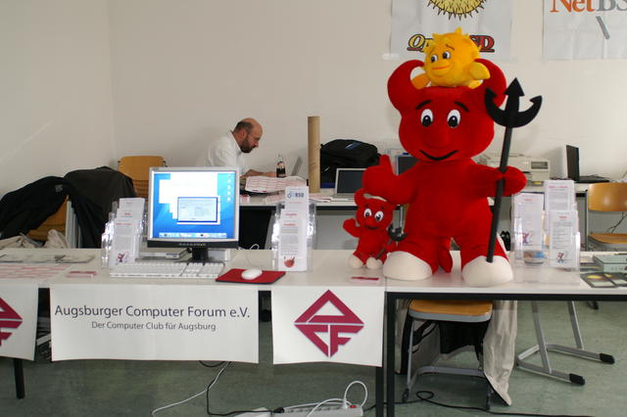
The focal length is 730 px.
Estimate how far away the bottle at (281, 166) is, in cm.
630.9
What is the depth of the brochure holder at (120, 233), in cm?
320.8
